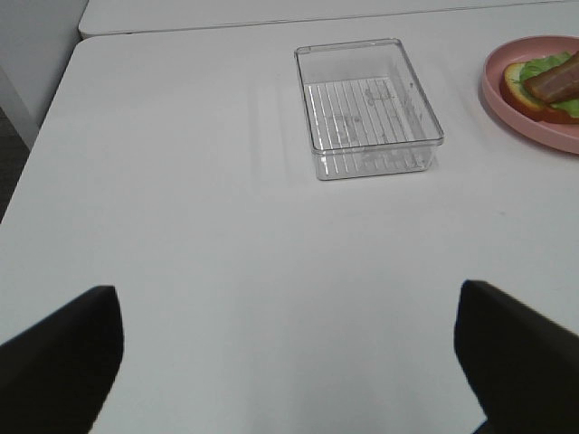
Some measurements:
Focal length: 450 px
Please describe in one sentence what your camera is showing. Two dark gripper fingers hover over a white tabletop that holds a wire-edged rectangular container and a pink plate of food with something green and something brown.
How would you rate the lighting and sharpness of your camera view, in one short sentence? The view is bright and mostly sharp.
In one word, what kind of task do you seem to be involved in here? Cooking
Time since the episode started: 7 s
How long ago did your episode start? 7 seconds ago
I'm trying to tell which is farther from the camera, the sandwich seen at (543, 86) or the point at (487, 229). sandwich seen at (543, 86)
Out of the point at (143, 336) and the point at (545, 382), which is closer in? point at (545, 382)
